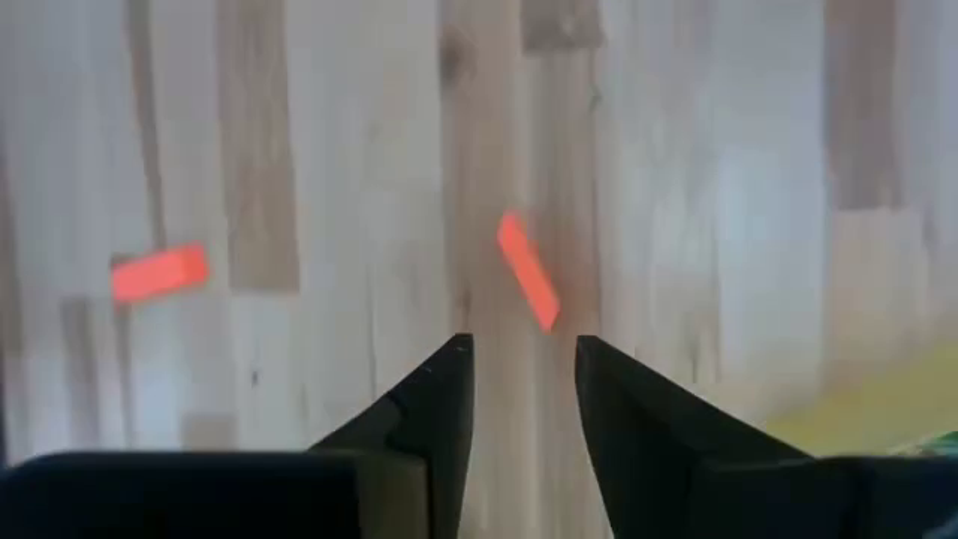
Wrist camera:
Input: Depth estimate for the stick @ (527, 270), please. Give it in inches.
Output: Approximately 10 inches.
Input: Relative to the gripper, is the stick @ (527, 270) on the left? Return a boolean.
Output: False
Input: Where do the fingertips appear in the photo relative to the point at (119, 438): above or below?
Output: Above.
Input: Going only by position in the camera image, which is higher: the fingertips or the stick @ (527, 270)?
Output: The stick @ (527, 270).
